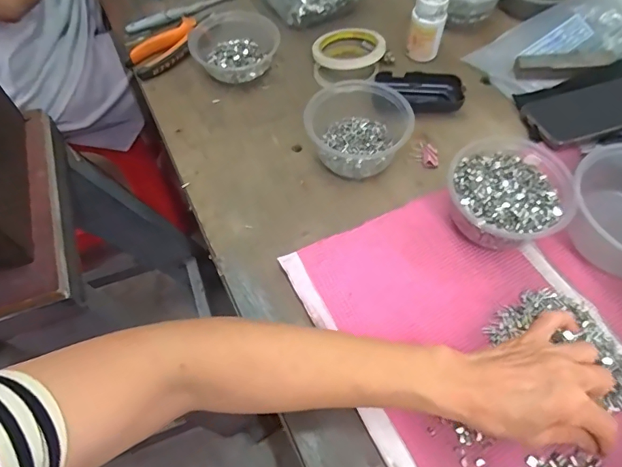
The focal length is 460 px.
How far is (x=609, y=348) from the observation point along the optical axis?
0.396 m

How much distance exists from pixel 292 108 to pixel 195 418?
2.156ft

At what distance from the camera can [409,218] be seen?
472mm

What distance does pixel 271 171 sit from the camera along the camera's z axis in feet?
1.728

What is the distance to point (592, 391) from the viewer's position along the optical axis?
0.341m

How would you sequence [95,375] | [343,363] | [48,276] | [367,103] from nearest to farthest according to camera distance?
1. [95,375]
2. [343,363]
3. [48,276]
4. [367,103]

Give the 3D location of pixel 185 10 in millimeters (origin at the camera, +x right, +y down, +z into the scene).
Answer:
(-185, -329, 671)

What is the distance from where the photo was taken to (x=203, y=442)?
102.0cm

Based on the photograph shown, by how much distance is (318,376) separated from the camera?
32.3 cm

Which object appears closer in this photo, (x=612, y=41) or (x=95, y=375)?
(x=95, y=375)

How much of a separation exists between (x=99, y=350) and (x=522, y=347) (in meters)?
0.308

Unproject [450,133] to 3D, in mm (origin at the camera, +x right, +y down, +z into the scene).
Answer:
(170, -122, 556)

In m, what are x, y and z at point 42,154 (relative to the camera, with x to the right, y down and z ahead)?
(-0.339, -0.100, 0.574)

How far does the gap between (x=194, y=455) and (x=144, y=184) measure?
27.27 inches

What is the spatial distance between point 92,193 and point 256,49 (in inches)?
13.63

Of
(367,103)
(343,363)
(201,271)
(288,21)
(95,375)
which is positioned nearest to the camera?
(95,375)

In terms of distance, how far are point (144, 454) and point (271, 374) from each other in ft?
2.761

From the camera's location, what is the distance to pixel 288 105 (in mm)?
575

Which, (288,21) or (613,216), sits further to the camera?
(288,21)

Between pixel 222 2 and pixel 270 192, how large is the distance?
365mm

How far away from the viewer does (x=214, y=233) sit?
0.485m

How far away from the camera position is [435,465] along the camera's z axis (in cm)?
35.8

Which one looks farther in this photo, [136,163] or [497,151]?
[136,163]
